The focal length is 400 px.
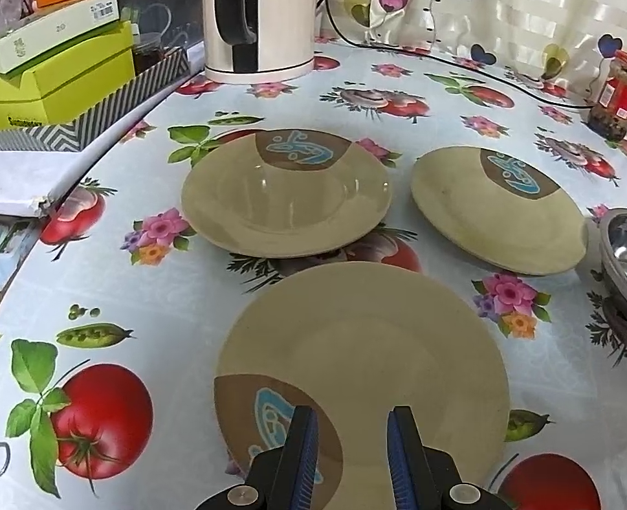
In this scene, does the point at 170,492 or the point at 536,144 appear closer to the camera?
the point at 170,492

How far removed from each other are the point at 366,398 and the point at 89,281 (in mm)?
197

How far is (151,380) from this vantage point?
0.195 metres

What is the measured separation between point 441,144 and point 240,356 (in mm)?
283

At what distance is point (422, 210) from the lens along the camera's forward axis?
0.860 ft

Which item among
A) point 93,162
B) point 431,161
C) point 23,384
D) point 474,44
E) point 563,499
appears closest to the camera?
point 563,499

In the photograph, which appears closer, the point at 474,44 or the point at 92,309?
the point at 92,309

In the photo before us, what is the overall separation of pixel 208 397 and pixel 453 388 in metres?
0.128

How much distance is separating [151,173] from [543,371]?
1.095 ft

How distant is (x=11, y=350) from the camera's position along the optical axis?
0.204 meters

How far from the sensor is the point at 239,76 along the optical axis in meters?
0.445

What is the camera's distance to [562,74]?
53.0cm

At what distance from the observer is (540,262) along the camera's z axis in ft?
0.788

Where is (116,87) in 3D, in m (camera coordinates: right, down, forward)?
(-0.244, -0.216, 0.421)

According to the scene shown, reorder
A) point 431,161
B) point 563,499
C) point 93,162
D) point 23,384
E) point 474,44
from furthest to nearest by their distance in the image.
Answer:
point 474,44, point 93,162, point 431,161, point 23,384, point 563,499

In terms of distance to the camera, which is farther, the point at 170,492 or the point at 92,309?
the point at 92,309

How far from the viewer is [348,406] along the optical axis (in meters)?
0.184

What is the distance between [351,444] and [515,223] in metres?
0.211

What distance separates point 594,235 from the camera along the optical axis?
11.35 inches

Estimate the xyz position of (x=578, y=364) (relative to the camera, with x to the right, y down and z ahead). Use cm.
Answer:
(16.6, 6.3, 20.2)

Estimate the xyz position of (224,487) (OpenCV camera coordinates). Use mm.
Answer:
(-43, 105, 158)

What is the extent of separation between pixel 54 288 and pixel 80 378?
0.267ft

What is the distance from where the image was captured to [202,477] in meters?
0.161
